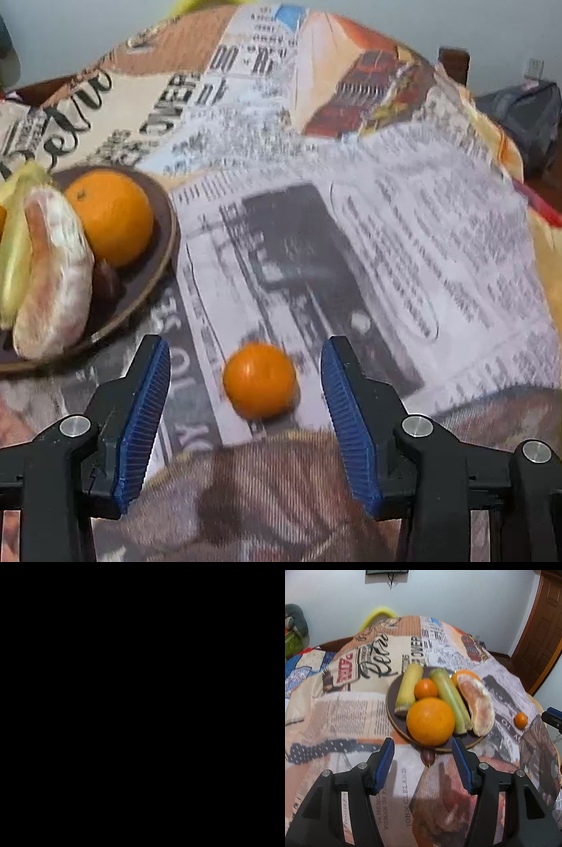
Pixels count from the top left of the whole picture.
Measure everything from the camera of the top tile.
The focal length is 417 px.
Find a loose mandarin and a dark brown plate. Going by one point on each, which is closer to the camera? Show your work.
Loose mandarin: pixel (259, 380), depth ~ 17.4 cm
Dark brown plate: pixel (161, 266), depth ~ 24.4 cm
Compare the depths: 17.4 < 24.4
Closer to the camera: loose mandarin
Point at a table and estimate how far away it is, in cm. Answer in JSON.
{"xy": [389, 239], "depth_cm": 26.5}
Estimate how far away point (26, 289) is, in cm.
21.7
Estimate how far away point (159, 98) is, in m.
0.50
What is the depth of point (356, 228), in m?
0.27
